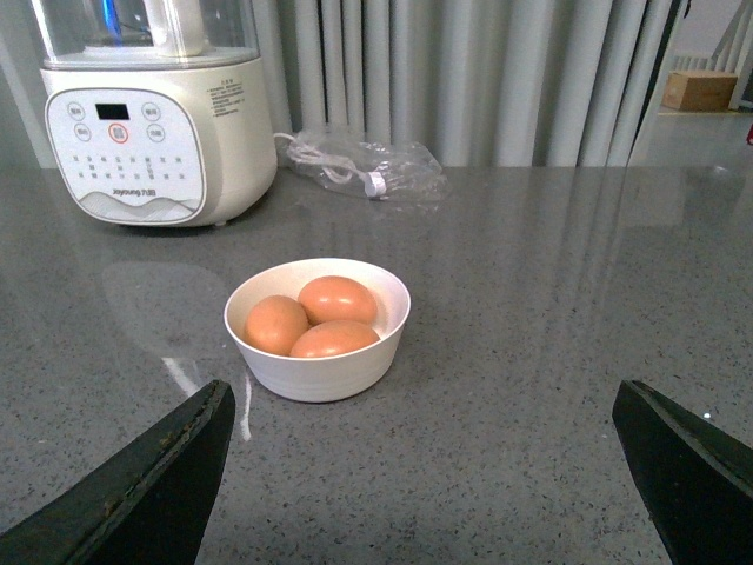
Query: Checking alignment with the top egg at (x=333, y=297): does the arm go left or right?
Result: left
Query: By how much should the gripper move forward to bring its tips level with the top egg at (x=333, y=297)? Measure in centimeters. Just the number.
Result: 19.5
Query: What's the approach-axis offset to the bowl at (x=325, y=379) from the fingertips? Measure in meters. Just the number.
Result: 0.127
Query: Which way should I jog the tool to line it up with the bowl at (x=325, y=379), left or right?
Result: left
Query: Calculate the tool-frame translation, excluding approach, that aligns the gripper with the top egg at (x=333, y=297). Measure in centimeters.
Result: 3.8 to the left, 9.4 down
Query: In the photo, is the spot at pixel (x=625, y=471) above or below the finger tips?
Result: below
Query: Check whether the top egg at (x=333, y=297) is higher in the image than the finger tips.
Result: yes
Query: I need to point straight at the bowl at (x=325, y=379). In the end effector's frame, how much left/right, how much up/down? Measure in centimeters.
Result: 3.8 to the left, 10.7 down
